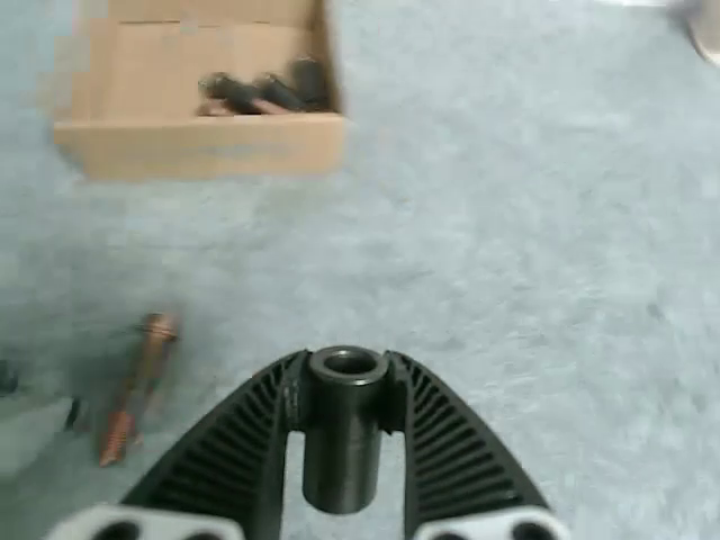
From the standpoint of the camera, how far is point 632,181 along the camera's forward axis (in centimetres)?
33.9

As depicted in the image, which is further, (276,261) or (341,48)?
(341,48)

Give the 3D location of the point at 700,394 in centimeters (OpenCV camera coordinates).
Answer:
(17.8, 6.7, 27.6)

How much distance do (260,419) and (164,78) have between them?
307 millimetres

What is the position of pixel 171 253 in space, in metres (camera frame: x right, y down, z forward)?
(-0.110, -0.009, 0.280)

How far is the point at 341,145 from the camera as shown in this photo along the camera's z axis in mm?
313

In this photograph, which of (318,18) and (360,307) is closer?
(360,307)

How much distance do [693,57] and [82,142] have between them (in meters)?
0.45

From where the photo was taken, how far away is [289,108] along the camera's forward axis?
0.32 metres

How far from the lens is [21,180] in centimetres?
29.2

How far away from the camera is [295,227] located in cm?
29.5

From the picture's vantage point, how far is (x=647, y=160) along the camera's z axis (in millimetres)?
350

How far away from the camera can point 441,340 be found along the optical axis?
27.3 centimetres

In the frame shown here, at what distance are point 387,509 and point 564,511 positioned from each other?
3.33 inches

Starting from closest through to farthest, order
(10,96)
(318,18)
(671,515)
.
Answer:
(671,515), (10,96), (318,18)

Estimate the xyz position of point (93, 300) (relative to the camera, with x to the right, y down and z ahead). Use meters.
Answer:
(-0.143, 0.016, 0.263)

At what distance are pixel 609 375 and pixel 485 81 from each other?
21.9cm

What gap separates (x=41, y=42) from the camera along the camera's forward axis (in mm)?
342

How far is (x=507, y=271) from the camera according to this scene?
11.68 inches

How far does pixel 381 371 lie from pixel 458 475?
0.03m

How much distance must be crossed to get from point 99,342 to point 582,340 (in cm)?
25.4

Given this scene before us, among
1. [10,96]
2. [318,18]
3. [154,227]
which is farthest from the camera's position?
[318,18]

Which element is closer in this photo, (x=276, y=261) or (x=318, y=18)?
(x=276, y=261)
